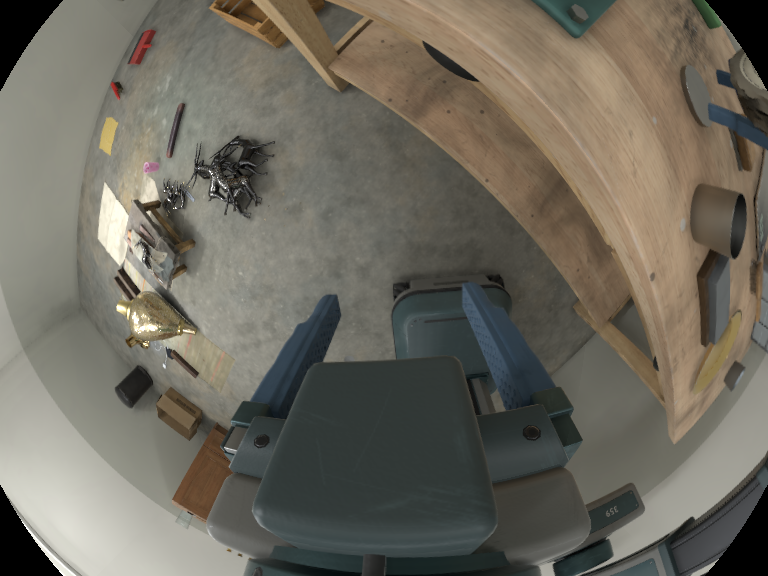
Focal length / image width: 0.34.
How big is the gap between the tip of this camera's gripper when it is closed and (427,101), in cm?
73.7

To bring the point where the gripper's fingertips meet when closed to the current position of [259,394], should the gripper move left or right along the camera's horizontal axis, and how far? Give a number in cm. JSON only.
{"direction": "left", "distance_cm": 5.7}

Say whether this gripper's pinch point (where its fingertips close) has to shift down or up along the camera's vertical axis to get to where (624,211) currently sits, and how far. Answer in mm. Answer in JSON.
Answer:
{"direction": "up", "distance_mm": 72}

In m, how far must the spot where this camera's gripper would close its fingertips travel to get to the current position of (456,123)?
0.725

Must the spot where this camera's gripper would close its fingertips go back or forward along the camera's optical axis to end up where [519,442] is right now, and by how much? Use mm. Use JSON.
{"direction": "back", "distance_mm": 122}

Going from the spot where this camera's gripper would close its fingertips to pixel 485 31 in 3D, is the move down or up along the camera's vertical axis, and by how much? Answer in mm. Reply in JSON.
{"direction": "up", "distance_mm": 182}

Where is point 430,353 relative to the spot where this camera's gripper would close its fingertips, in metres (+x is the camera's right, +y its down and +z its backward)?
(0.166, 0.241, -0.787)

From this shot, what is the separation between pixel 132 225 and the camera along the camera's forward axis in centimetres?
87.9

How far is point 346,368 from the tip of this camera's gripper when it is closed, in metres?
0.121

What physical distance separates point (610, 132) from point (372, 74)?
74.1 centimetres

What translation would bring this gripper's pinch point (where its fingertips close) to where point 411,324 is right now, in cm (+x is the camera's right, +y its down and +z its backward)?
(8.7, 12.1, -74.0)

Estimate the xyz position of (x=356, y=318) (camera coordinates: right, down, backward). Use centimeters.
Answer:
(-12.9, 14.3, -121.3)

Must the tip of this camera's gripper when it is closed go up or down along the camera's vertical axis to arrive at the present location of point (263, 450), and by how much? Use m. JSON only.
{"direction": "down", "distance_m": 0.033}

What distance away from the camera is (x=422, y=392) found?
0.040 metres

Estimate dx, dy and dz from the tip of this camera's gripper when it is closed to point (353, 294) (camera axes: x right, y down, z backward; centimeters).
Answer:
(-14.8, 2.1, -99.6)

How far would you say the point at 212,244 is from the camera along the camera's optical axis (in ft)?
3.619

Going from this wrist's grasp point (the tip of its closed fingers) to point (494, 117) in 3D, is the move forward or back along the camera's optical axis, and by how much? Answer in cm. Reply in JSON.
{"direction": "forward", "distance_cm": 46.1}

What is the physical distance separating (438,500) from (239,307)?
1.442 meters

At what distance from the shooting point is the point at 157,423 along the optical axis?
1.549m

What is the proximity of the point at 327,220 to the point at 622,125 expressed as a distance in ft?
3.369
